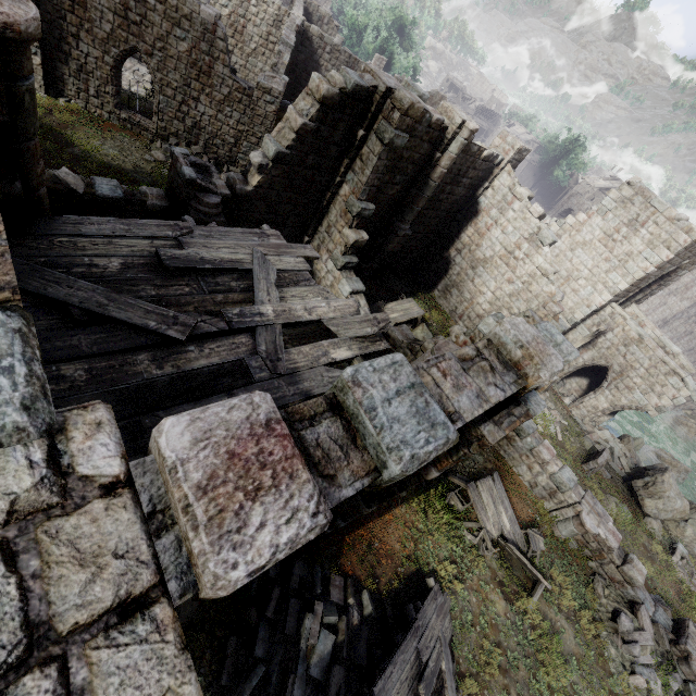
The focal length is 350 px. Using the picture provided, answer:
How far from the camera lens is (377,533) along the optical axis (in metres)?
9.84

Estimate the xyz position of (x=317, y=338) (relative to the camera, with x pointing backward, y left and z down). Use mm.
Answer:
(-5254, 468, -140)

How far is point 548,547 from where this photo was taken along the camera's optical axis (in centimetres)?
1241

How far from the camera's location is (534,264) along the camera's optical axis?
16.8m

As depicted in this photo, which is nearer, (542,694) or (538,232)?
(542,694)

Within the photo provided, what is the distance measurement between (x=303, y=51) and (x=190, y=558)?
30.2 metres

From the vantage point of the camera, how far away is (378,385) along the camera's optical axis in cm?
233

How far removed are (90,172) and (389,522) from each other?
17351 mm

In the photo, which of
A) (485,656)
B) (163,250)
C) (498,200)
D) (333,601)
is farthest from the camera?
(498,200)

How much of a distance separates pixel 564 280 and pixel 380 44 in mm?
46707

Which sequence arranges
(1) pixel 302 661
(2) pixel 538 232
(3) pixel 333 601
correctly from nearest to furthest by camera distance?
1. (1) pixel 302 661
2. (3) pixel 333 601
3. (2) pixel 538 232

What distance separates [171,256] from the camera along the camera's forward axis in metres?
4.82

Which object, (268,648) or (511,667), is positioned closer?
(268,648)

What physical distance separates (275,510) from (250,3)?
1187 inches

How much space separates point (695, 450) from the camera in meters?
31.6

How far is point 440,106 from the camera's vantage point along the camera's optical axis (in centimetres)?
1357

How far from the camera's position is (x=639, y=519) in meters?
16.0

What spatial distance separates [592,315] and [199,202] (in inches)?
834

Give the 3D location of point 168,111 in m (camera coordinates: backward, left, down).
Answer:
(-17.41, 9.00, -11.83)

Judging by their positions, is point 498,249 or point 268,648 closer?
point 268,648

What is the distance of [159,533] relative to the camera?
147cm

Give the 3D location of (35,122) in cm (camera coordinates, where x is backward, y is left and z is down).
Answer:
(-372, 334, -241)

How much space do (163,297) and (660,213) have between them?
22.2 metres
